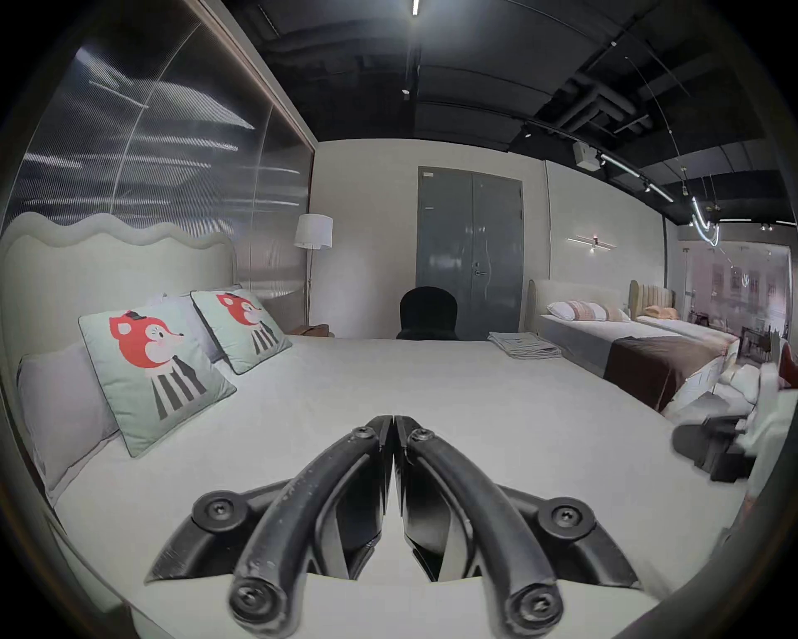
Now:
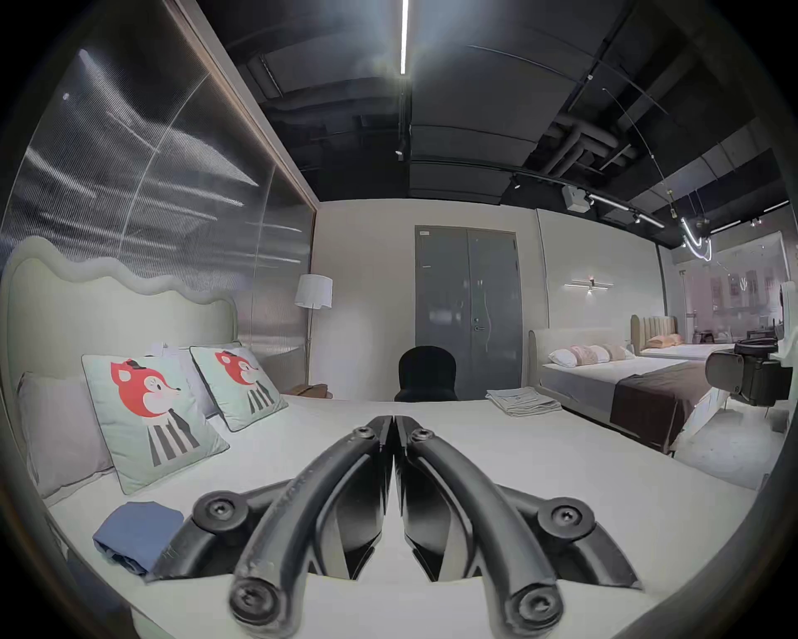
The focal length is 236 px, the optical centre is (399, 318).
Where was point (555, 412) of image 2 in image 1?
[556, 358]
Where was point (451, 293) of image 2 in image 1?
[453, 236]
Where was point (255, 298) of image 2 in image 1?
[254, 240]
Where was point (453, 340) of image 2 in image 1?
[453, 283]
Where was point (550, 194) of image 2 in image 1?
[561, 147]
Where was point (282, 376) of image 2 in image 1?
[284, 316]
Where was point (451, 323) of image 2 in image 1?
[451, 267]
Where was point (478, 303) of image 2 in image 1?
[480, 248]
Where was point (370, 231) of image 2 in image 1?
[371, 170]
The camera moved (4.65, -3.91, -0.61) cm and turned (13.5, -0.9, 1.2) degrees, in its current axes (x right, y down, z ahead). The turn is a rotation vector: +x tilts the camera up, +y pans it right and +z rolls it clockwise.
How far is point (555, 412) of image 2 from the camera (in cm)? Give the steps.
In image 1: (556, 358)
Lens distortion: too large to triangulate
Depth by eye: about 93.0 cm
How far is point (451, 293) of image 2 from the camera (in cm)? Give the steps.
In image 1: (453, 236)
Lens distortion: small
With the camera's turn undone = (453, 236) rotated by (-13.5, 0.9, -1.2) degrees = (453, 293)
Shift in x = 453 - 451 = 2 px, too small to triangulate
Depth by eye: about 291.0 cm
